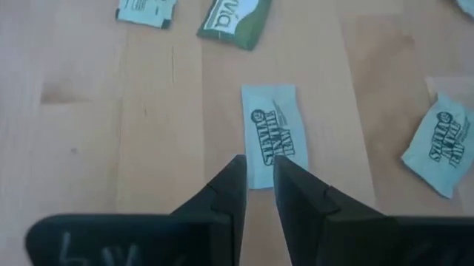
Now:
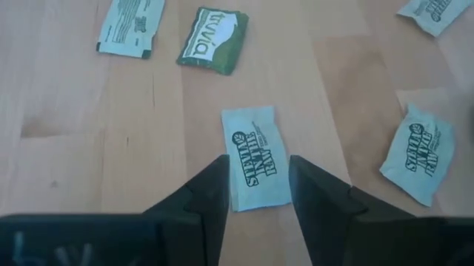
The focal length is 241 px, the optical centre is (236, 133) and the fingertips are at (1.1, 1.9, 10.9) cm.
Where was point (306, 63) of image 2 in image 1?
[332, 43]
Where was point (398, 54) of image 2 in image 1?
[431, 37]
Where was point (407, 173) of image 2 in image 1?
[430, 162]
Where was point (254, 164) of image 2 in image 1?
[272, 143]
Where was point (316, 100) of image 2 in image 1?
[340, 83]
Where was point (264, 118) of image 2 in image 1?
[284, 97]
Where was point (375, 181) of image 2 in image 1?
[396, 169]
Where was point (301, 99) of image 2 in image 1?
[324, 80]
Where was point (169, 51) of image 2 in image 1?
[190, 21]
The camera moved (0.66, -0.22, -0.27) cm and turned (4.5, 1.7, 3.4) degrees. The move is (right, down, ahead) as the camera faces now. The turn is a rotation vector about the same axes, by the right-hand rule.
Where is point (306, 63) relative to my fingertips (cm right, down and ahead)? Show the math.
In image 1: (332, 43)
Lens distortion: small
Corrected for the turn = (332, 43) rotated by (-4.5, -1.7, -3.4) degrees = (317, 60)
Disparity in x = 317 - 306 = 11 px
Pixels from centre = 317 - 236 = 81 px
Depth = (focal length * move right - pixels from centre * move ahead) / disparity = (241 * 0.66 - 81 * (-0.27)) / 11 = (159.06 - (-21.87)) / 11 = 180.93 / 11 = 16.4 cm
Right of the camera = (x - centre x) * depth / focal length = (306 - 236) * 16.4 / 241 = 4.8 cm
Down from the camera = (y - centre y) * depth / focal length = (63 - 133) * 16.4 / 241 = -4.8 cm
From the fingertips = (right, down, depth) - fingertips = (4.8, -4.8, 16.4) - (1.1, 1.9, 10.9) = (3.7, -6.7, 5.5) cm
If I closed now, would that point be between the fingertips? no
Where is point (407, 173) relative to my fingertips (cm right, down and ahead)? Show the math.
In image 1: (430, 162)
Lens distortion: small
Corrected for the turn = (430, 162) rotated by (-4.5, -1.7, -3.4) degrees = (422, 169)
Disparity in x = 422 - 407 = 15 px
Pixels from centre = 422 - 236 = 186 px
Depth = (focal length * move right - pixels from centre * move ahead) / disparity = (241 * 0.66 - 186 * (-0.27)) / 15 = (159.06 - (-50.22)) / 15 = 209.28 / 15 = 14.0 cm
Right of the camera = (x - centre x) * depth / focal length = (407 - 236) * 14.0 / 241 = 9.9 cm
Down from the camera = (y - centre y) * depth / focal length = (173 - 133) * 14.0 / 241 = 2.3 cm
From the fingertips = (right, down, depth) - fingertips = (9.9, 2.3, 14.0) - (1.1, 1.9, 10.9) = (8.8, 0.4, 3.1) cm
If I closed now, would that point be between the fingertips? no
